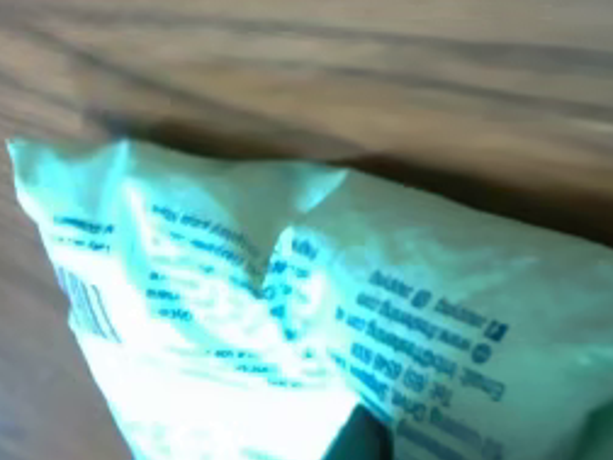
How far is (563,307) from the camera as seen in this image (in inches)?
2.94

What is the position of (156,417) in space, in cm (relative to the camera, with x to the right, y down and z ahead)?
(-2.2, 2.8, 13.1)

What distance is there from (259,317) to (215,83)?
0.035 meters

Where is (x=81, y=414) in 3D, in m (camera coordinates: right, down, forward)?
(-0.061, 0.051, 0.244)

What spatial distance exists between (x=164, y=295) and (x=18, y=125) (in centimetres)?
7.5

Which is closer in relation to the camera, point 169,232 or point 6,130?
point 169,232

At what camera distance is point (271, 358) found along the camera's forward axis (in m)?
0.107

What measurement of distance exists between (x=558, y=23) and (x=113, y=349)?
8.6cm

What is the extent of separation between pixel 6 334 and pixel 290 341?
0.573 feet

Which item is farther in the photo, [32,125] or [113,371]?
[32,125]

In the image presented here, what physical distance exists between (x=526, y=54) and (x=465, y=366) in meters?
0.032

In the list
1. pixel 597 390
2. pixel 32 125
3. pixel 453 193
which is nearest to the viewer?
pixel 597 390

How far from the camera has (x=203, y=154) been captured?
13.1cm

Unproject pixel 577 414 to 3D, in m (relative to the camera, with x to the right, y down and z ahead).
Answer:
(0.024, 0.017, 0.069)

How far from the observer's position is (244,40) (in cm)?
10.9

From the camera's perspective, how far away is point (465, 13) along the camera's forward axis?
0.080 metres

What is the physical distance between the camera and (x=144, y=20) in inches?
4.85

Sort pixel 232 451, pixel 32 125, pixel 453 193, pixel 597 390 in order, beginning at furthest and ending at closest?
pixel 32 125 > pixel 232 451 > pixel 453 193 > pixel 597 390

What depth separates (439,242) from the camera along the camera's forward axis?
8.7cm

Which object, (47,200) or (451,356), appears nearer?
(451,356)

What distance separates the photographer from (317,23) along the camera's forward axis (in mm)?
97

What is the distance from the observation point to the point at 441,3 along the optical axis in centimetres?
8.2
